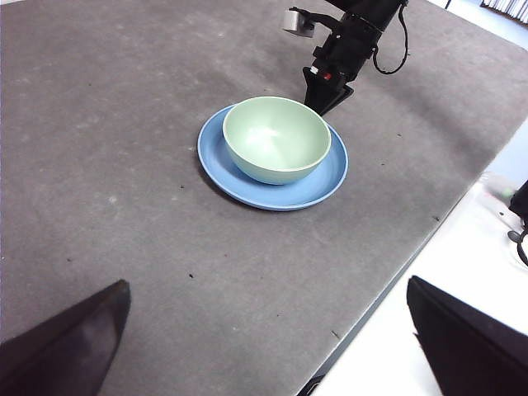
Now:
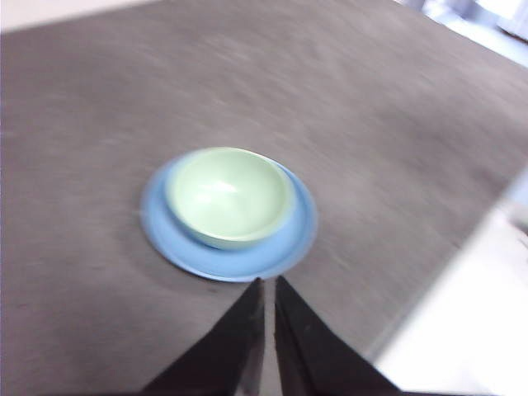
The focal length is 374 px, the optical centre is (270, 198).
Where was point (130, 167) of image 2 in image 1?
[104, 152]
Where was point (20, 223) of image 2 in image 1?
out of view
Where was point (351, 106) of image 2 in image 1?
hidden
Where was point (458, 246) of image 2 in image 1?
[440, 220]
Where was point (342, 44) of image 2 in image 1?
hidden
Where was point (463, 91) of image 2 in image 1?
[443, 64]
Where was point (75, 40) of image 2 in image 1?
[40, 20]
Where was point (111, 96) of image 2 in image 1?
[81, 78]
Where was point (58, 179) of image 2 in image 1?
[29, 167]
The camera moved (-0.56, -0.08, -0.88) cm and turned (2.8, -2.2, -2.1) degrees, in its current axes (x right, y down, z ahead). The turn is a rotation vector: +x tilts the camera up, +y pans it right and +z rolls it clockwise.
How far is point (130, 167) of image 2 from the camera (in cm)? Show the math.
Match in image 1: (104, 152)
Lens distortion: small
Without the rotation = (104, 152) rotated by (-2.8, 2.2, 2.1) degrees = (123, 165)
Disparity in x = 123 - 130 = -7 px, too small to triangulate
Depth by eye: about 50.3 cm
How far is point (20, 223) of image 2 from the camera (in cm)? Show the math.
Match in image 1: out of view, so can't triangulate
Depth by eye: about 42.3 cm
